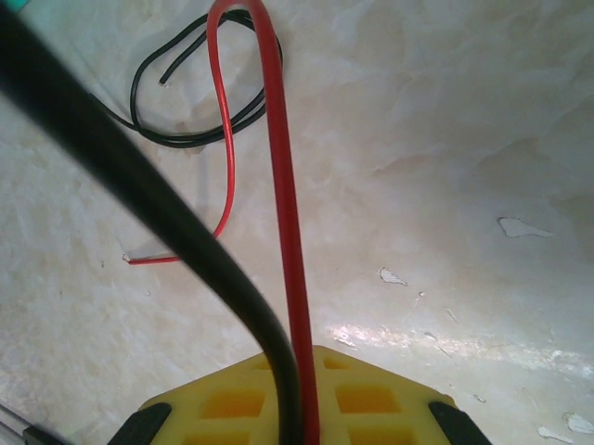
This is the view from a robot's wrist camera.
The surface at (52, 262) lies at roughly 33.5 cm from the camera.
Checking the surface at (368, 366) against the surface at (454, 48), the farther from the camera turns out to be the surface at (454, 48).
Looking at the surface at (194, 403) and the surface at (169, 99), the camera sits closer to the surface at (194, 403).
